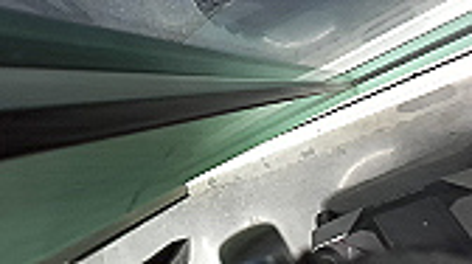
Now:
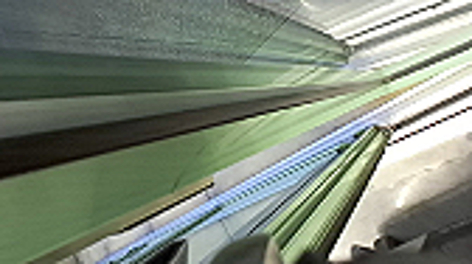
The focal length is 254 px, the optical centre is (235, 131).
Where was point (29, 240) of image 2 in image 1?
out of view
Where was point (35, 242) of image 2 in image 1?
out of view
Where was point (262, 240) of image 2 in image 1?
on the gripper
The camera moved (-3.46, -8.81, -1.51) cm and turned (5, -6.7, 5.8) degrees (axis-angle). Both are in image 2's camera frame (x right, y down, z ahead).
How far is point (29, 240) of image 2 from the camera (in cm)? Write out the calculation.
In image 1: out of view, so can't triangulate
Estimated depth ≈ 13.2 cm
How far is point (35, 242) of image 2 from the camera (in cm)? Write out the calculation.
In image 1: out of view, so can't triangulate
Estimated depth ≈ 13.4 cm
